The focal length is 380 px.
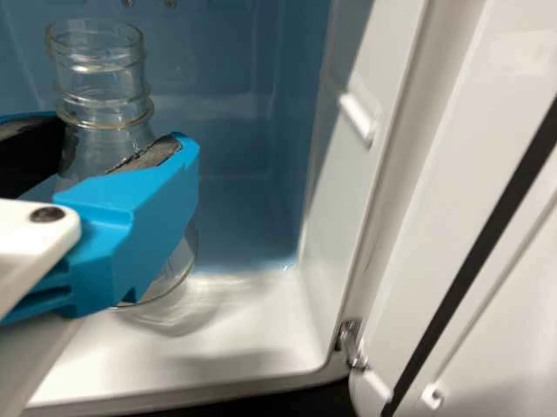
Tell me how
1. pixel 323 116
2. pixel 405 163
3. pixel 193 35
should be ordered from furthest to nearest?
pixel 193 35, pixel 323 116, pixel 405 163

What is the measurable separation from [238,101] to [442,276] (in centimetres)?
25.5

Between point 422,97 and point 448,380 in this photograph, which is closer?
point 422,97

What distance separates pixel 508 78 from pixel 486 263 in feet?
0.192

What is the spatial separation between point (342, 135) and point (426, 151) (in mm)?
51

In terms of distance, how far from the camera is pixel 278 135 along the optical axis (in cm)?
35.0

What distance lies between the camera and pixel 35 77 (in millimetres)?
294

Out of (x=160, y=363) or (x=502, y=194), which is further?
(x=160, y=363)

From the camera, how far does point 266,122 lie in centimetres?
36.3

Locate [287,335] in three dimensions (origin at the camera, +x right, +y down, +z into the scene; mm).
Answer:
(9, 86, 257)

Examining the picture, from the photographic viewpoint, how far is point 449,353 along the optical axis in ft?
0.513

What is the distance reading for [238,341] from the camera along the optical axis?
0.252 m

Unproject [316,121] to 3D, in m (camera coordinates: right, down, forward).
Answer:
(0.024, -0.051, 0.218)

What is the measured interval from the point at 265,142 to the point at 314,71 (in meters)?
0.162

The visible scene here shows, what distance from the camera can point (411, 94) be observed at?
12.6 centimetres

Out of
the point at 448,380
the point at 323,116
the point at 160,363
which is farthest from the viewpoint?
the point at 160,363

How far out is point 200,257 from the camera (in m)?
0.307

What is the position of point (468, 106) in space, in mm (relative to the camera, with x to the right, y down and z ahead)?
(59, -31, 116)

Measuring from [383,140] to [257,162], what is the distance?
257mm

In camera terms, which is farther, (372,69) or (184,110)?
(184,110)

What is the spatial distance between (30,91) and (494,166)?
12.69 inches

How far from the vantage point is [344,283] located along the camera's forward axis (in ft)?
0.627

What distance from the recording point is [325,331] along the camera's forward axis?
0.755ft
